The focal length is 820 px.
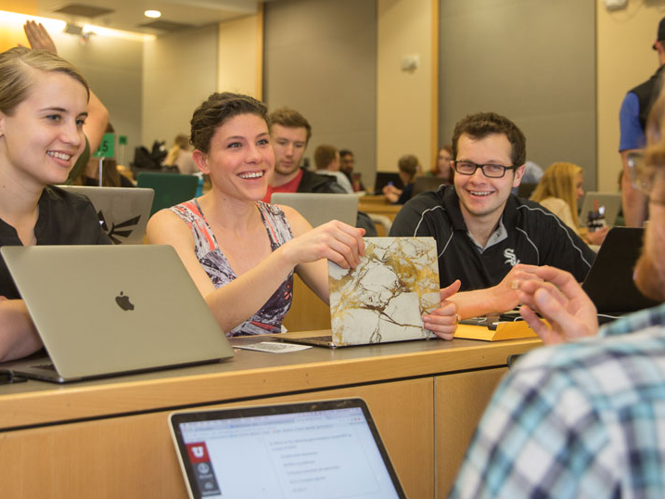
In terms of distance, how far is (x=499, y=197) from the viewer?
7.84ft

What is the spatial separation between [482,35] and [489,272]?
672 cm

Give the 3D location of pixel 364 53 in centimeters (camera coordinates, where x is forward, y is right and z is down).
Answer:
(997, 38, -239)

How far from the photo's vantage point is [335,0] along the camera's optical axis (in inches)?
405

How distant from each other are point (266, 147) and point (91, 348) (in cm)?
126

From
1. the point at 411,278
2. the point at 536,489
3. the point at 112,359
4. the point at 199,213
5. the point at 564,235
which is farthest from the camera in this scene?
the point at 564,235

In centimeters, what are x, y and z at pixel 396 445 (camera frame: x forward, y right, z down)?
(126, 10, 30)

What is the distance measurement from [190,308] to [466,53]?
8.09 m

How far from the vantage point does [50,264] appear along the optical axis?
42.2 inches

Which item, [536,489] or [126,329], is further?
[126,329]

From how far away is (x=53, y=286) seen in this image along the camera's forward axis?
41.4 inches

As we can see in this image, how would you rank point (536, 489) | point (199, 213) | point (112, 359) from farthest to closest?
point (199, 213), point (112, 359), point (536, 489)

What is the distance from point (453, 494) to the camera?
682 mm

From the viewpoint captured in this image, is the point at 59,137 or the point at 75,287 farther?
the point at 59,137

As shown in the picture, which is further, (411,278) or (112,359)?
(411,278)

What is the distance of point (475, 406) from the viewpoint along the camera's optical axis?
4.48ft

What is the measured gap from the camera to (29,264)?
105 centimetres

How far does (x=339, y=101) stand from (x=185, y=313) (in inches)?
370

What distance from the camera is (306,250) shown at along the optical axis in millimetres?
1491

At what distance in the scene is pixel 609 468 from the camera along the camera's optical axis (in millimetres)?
584

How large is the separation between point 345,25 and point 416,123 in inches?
72.5

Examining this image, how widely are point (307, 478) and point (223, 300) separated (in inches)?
28.0

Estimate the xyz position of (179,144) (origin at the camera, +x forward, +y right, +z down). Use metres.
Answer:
(8.79, -1.66, -1.14)
